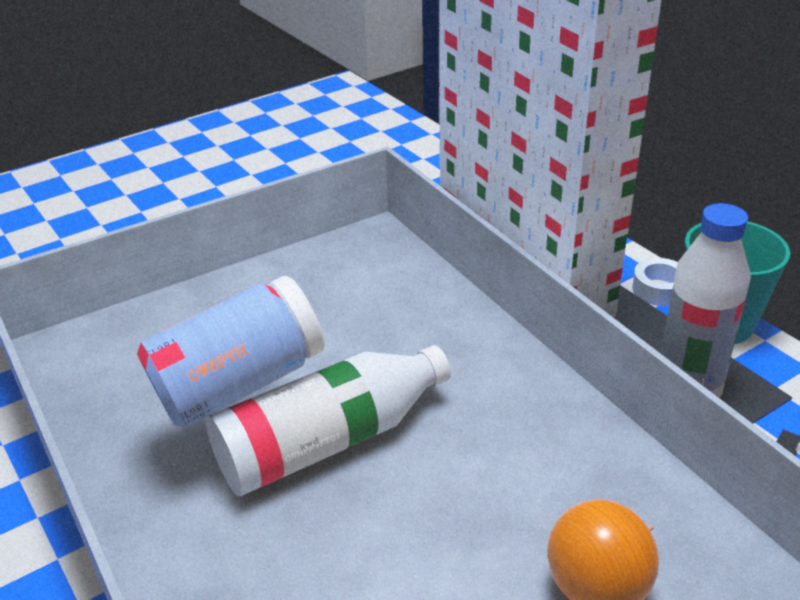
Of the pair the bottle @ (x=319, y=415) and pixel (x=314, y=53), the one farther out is pixel (x=314, y=53).
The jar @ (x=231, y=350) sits 25 in from the camera.
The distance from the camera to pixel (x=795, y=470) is 23 in.
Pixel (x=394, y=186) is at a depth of 37 in.
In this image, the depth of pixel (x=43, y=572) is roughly 25 in.
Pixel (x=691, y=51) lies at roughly 115 in from the camera.
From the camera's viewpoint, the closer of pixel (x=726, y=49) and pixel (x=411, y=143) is pixel (x=411, y=143).
